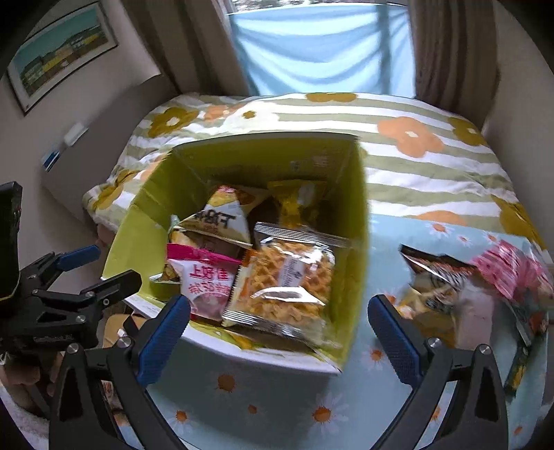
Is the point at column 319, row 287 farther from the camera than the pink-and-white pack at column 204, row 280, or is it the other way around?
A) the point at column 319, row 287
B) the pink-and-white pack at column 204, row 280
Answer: B) the pink-and-white pack at column 204, row 280
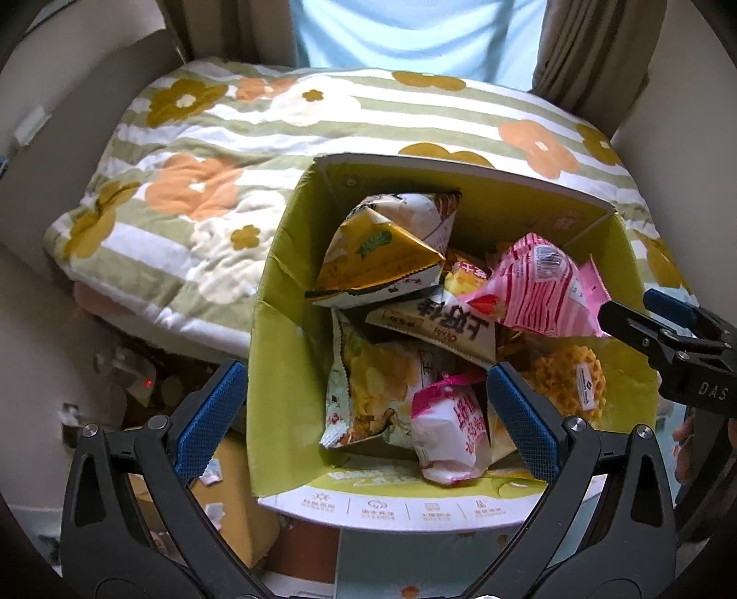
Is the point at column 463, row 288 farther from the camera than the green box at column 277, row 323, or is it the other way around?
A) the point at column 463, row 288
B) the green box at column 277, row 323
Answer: A) the point at column 463, row 288
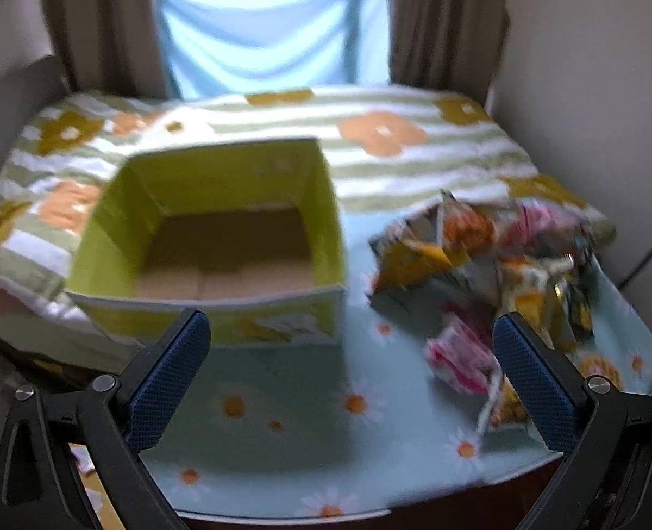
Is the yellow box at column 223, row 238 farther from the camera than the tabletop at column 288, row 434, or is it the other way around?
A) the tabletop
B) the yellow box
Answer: B) the yellow box
